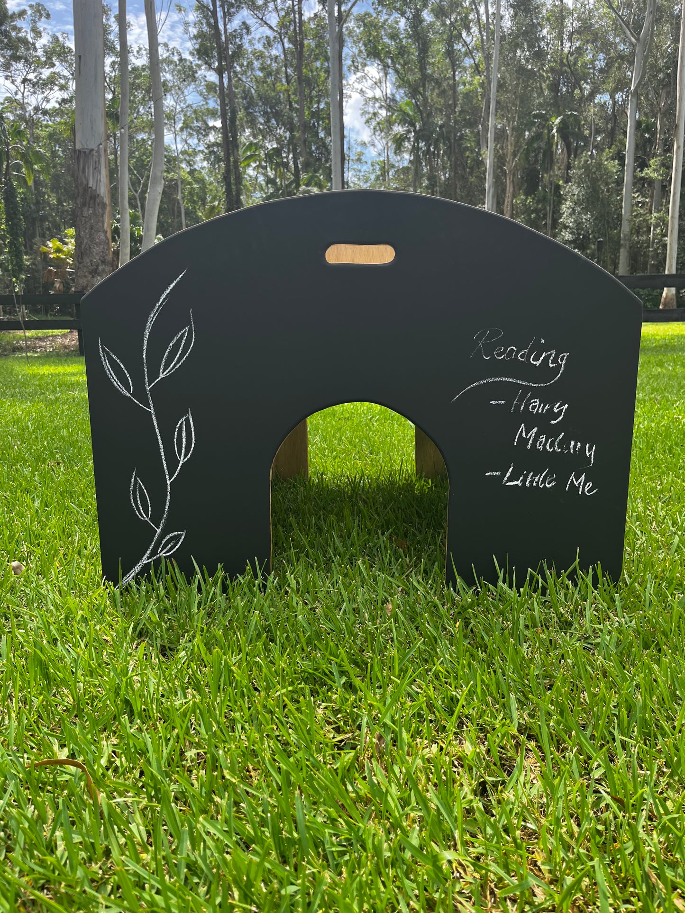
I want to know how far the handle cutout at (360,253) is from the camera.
1.23 m.
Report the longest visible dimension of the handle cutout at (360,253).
Estimated 0.10 m.
